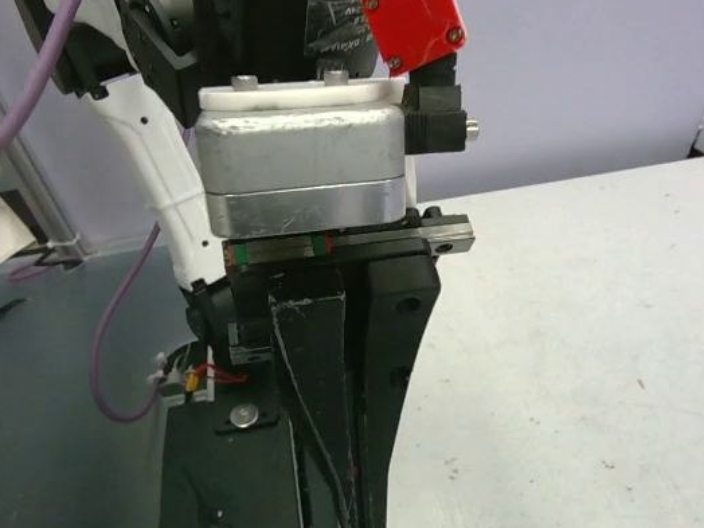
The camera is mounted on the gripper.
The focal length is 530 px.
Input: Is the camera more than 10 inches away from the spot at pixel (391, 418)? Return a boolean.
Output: false
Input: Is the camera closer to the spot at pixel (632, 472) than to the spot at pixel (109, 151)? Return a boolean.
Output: true
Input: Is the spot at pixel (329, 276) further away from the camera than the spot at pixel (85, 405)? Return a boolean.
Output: false
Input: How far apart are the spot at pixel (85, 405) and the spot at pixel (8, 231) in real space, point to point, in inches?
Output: approx. 16.4 inches
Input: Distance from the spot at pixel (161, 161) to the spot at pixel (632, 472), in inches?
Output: approx. 20.1 inches
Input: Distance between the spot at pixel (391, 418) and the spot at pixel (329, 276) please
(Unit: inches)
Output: approx. 2.3 inches
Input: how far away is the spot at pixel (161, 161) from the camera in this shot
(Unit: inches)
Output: approx. 18.4 inches
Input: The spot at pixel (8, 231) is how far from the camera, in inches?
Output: approx. 33.8 inches
